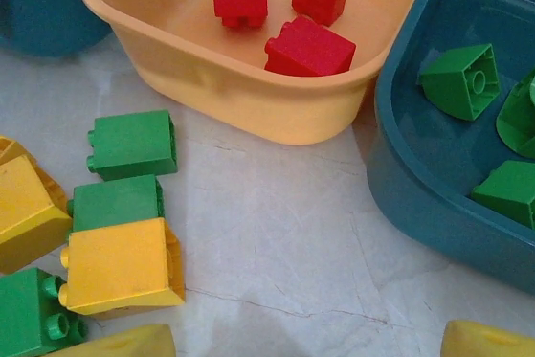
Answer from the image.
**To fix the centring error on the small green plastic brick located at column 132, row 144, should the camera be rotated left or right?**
Left

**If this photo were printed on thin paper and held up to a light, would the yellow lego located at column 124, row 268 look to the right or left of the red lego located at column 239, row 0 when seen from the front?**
Left

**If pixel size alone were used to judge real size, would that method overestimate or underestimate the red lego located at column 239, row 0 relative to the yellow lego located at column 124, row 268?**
Underestimate

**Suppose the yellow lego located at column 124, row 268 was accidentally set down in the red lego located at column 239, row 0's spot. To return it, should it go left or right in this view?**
Left

